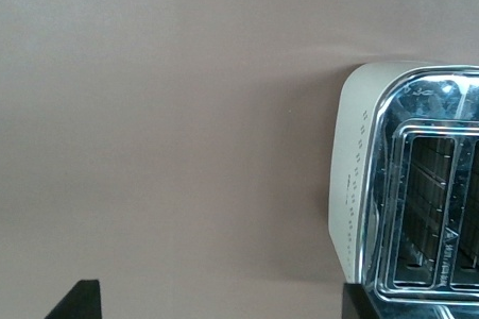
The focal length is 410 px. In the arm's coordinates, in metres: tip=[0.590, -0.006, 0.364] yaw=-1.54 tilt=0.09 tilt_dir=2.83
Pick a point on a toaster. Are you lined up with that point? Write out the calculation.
Toaster: pixel (442, 151)
Going straight down, the gripper lands at: (249, 132)
Gap right in the picture ≈ 0.174 m
Gap up in the picture ≈ 0.011 m, ignoring height (the point only appears below the landing spot because of the viewpoint)
Picture right, in the arm's axes = (cos(yaw), sin(yaw)) = (cos(-1.54), sin(-1.54)) = (0.031, -1.000)
Picture up, in the arm's axes = (-sin(yaw), cos(yaw)) = (1.000, 0.031)
Move = gap right × picture right + gap up × picture up = 0.174 × (0.031, -1.000) + 0.011 × (1.000, 0.031) = (0.016, -0.174) m
New position = tip + move = (0.590, -0.006) + (0.016, -0.174) = (0.606, -0.180) m
Distance to move = √(0.016² + (-0.174)²) = 0.175 m
Lined up (within 0.02 m)? 0.175 ≥ 0.02, so no
